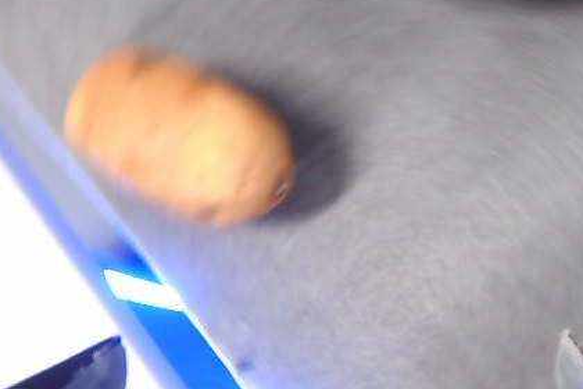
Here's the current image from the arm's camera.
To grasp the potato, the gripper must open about 5.4 cm.
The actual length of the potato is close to 9.4 cm.
